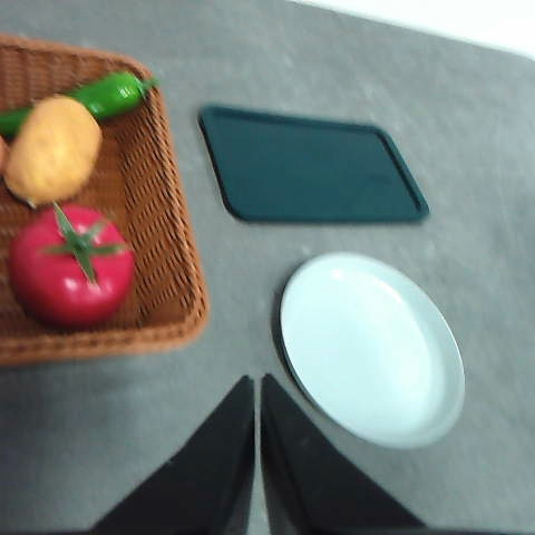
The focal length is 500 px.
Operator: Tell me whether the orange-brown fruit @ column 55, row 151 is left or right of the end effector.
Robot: Left
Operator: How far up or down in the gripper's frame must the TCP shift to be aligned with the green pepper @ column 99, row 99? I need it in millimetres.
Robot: 54 millimetres up
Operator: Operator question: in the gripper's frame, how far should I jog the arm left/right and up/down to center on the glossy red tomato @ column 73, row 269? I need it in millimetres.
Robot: 116 millimetres left, 40 millimetres down
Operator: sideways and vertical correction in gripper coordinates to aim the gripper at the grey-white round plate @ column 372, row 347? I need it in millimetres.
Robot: 105 millimetres right, 163 millimetres down
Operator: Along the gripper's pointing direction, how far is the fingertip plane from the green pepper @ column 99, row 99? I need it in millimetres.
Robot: 346 millimetres
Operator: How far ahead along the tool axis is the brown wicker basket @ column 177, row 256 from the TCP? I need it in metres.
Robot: 0.253 metres
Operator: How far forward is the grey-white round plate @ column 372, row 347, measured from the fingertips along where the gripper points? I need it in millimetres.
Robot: 310 millimetres
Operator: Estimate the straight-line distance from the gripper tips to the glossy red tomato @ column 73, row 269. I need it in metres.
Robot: 0.227 metres
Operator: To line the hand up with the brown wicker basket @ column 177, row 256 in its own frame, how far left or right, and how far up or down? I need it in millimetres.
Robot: 61 millimetres left, 54 millimetres down
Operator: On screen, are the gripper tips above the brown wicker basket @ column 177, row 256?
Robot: No
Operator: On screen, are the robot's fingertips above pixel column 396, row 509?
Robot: Yes
